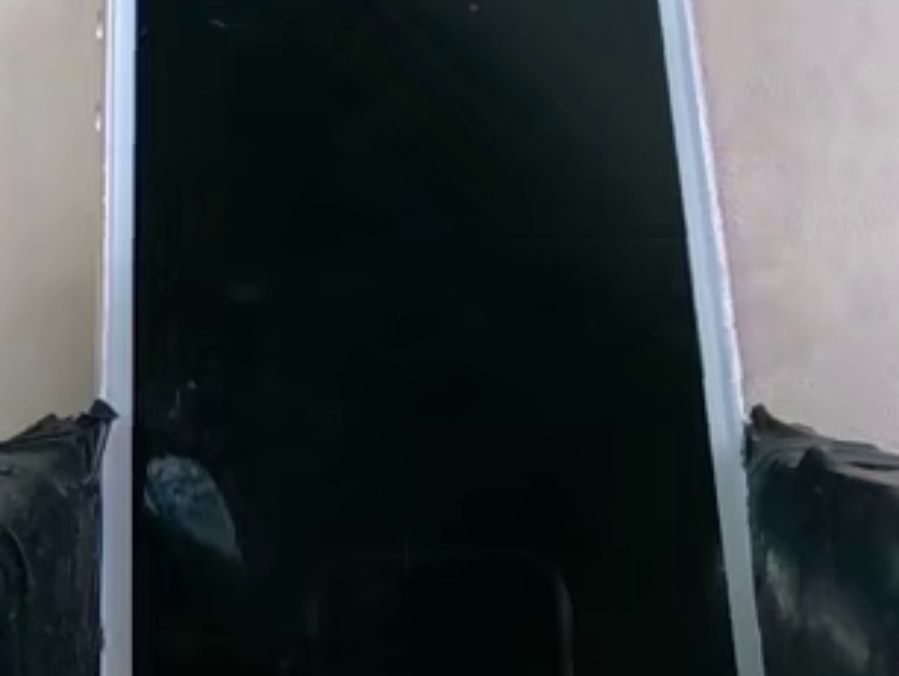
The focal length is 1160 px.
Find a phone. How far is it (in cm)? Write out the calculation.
Pixel: (421, 351)
Endpoints: (109, 405), (739, 363)
Apparent size = √((739 − 109)² + (405 − 363)²) = 631 px
Real size ≈ 5.5 cm
Distance = focal length × real size / apparent size = 1160 × 5.5 / 631 = 10.1 cm
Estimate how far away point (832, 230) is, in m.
0.114
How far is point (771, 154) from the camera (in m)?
0.117
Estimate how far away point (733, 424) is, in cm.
9.8
